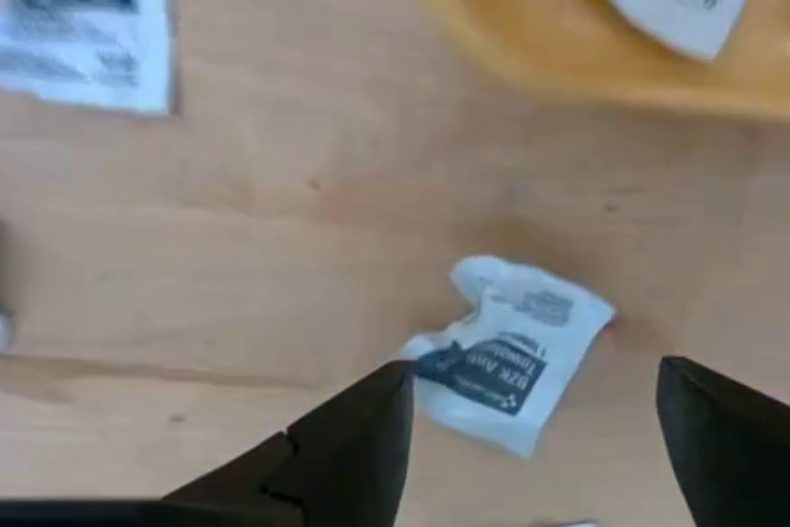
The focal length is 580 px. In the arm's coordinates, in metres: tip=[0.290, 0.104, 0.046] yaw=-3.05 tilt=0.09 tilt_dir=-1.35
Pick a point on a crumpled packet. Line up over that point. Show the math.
Crumpled packet: at (507, 350)
Going straight down, the gripper lands at: (521, 304)
Gap right in the picture ≈ -0.003 m
Gap up in the picture ≈ -0.013 m
Picture right, in the arm's axes = (cos(yaw), sin(yaw)) = (cos(-3.05), sin(-3.05)) = (-0.996, -0.091)
Picture up, in the arm's axes = (-sin(yaw), cos(yaw)) = (0.091, -0.996)
Move = gap right · picture right + gap up · picture up = -0.003 · (-0.996, -0.091) + (-0.013) · (0.091, -0.996) = (0.002, 0.013) m
New position = tip + move = (0.290, 0.104) + (0.002, 0.013) = (0.292, 0.117) m
Distance to move = √(0.002² + 0.013²) = 0.013 m
Already lined up (within 0.02 m)? 0.013 < 0.02, so yes
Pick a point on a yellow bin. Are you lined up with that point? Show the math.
Yellow bin: at (583, 60)
Going straight down, the gripper lands at: (521, 304)
Gap right in the picture ≈ 0.015 m
Gap up in the picture ≈ 0.061 m
Picture right, in the arm's axes = (cos(yaw), sin(yaw)) = (cos(-3.05), sin(-3.05)) = (-0.996, -0.091)
Picture up, in the arm's axes = (-sin(yaw), cos(yaw)) = (0.091, -0.996)
Move = gap right · picture right + gap up · picture up = 0.015 · (-0.996, -0.091) + 0.061 · (0.091, -0.996) = (-0.009, -0.062) m
New position = tip + move = (0.290, 0.104) + (-0.009, -0.062) = (0.281, 0.042) m
Distance to move = √((-0.009)² + (-0.062)²) = 0.063 m
Lined up (within 0.02 m)? 0.063 ≥ 0.02, so no
